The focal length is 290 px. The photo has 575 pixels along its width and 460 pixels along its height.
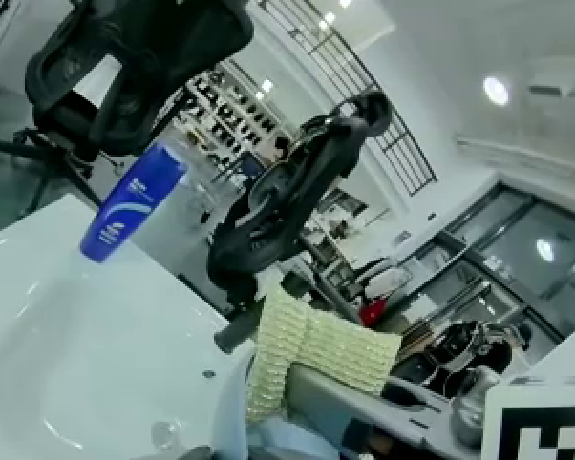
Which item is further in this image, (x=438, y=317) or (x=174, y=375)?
(x=438, y=317)

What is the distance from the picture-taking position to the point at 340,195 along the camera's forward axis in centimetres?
624.7

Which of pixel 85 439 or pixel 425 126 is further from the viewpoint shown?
pixel 425 126

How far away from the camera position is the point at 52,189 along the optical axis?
1.013 m

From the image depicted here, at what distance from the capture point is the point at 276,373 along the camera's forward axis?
0.560 ft

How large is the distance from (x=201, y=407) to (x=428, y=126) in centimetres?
687.3

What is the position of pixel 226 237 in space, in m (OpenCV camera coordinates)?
(-0.215, 0.023, 1.023)

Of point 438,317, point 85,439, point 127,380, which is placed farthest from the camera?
point 438,317

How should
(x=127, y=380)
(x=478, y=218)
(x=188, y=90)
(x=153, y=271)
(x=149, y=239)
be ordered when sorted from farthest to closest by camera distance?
(x=478, y=218), (x=149, y=239), (x=188, y=90), (x=153, y=271), (x=127, y=380)

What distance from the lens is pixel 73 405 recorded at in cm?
18.2

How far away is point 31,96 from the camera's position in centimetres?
69.9

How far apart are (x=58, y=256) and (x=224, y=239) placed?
73.8 centimetres

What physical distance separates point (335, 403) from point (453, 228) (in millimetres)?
6439

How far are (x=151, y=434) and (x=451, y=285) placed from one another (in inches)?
217.07

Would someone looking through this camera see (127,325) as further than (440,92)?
No

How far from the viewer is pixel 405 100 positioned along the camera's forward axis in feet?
18.930

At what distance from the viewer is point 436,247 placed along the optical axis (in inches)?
220.05

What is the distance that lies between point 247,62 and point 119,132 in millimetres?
5054

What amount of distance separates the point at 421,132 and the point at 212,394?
6.749 m

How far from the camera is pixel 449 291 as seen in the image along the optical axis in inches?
187.54

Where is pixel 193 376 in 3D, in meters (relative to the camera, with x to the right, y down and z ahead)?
(-0.129, 0.207, 0.356)

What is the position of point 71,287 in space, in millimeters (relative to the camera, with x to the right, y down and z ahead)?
(-251, 56, 274)

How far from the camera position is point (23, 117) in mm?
1183
